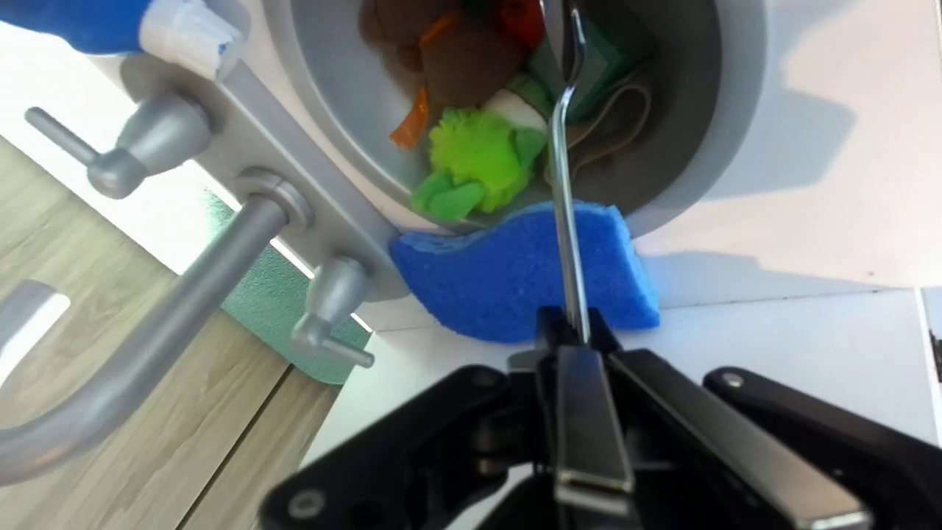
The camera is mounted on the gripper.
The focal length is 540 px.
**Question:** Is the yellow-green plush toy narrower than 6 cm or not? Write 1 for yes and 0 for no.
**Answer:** 1

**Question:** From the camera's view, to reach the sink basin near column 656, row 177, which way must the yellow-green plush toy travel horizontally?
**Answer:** right

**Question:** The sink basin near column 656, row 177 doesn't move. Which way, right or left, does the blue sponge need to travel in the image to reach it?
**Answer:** right

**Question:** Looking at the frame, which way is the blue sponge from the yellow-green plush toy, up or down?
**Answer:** down

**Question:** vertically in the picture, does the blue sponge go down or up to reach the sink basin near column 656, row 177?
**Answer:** up

